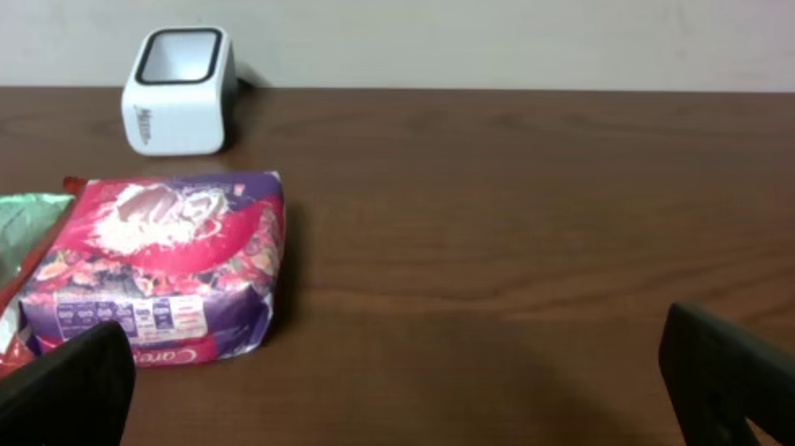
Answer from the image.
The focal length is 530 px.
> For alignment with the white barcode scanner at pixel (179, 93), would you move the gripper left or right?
left
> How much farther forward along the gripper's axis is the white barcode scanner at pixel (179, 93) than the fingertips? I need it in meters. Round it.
0.37
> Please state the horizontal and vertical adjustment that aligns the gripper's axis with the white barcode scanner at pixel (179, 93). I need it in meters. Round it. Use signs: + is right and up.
-0.18, -0.06
